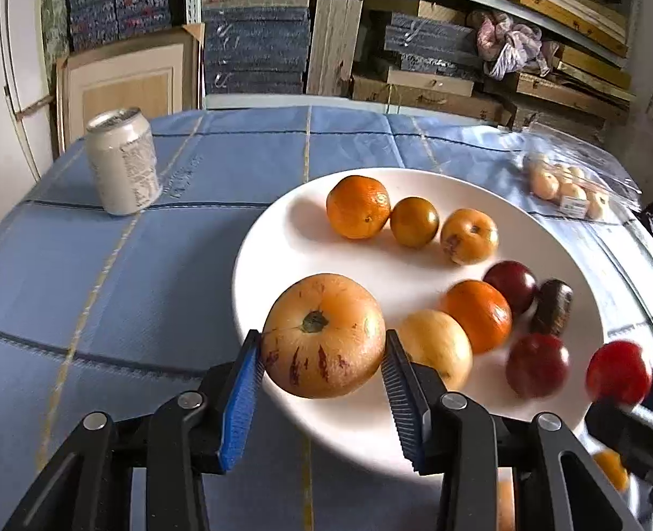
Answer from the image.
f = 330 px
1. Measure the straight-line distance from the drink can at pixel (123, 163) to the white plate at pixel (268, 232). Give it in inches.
Around 5.8 inches.
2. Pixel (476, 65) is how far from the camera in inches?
Around 39.3 inches.
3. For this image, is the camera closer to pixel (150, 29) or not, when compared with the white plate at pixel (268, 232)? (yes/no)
No.
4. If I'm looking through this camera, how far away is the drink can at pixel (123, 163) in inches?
Around 9.1 inches.
